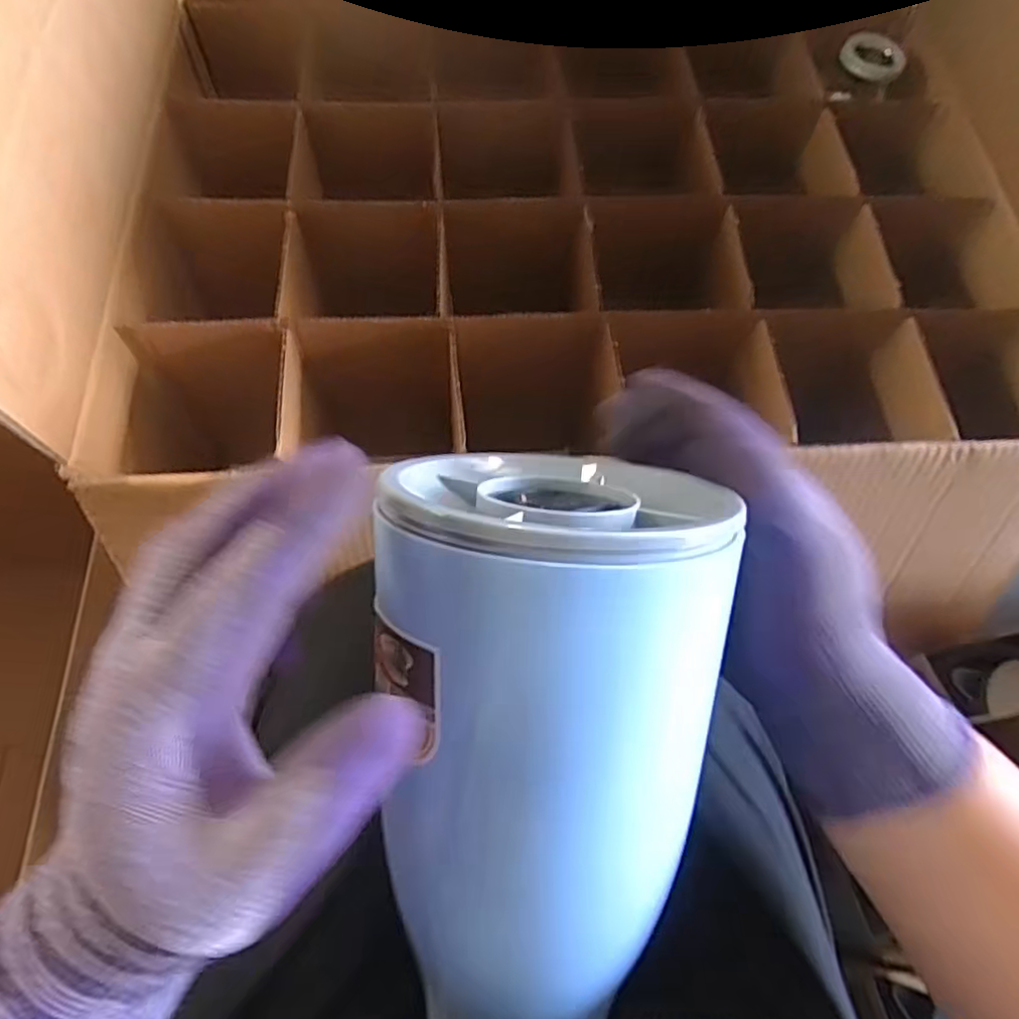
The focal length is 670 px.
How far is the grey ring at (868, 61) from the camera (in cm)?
66.0
